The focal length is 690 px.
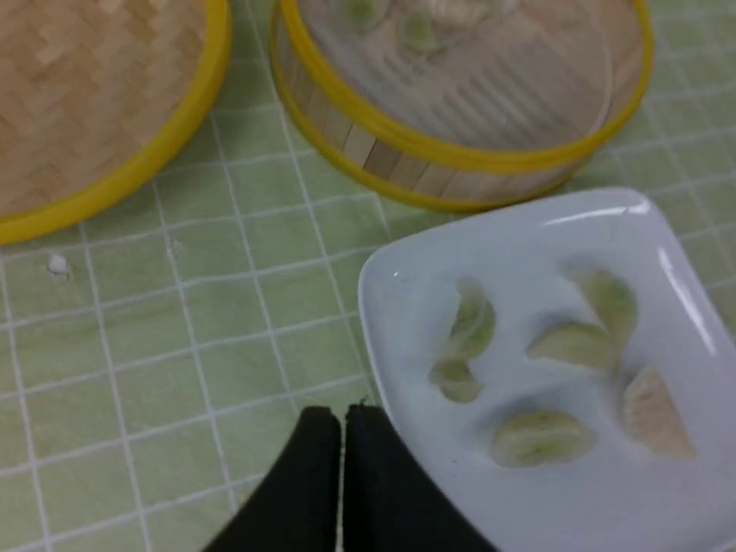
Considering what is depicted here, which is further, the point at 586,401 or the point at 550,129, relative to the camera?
the point at 550,129

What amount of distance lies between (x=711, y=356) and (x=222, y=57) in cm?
36.3

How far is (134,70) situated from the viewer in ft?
1.355

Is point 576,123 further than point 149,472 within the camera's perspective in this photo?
Yes

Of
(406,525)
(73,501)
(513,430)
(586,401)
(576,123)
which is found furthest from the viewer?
(576,123)

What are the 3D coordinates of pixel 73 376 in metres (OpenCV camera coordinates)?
(-0.165, 0.057, 0.380)

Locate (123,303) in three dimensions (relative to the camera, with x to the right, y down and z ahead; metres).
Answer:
(-0.144, 0.017, 0.402)

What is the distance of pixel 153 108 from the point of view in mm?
387

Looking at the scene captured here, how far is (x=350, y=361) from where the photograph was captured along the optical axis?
0.421m

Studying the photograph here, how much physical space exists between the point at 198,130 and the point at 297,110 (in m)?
0.067

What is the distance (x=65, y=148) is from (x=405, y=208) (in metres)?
0.217

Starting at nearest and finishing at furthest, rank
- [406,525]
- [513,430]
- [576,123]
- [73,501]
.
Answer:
1. [406,525]
2. [73,501]
3. [513,430]
4. [576,123]

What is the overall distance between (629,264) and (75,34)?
39.7 cm

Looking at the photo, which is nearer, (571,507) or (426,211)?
(571,507)

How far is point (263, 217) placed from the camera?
0.445 meters

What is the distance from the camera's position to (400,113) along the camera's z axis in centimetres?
46.8

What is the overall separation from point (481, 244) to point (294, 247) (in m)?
0.124

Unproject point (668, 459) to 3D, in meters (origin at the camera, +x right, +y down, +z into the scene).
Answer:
(0.185, 0.113, 0.438)

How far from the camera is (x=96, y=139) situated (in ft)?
1.278

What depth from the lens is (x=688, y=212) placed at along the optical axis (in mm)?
526

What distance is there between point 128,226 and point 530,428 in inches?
10.61

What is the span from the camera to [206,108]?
379mm

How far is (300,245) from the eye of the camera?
44.4 centimetres
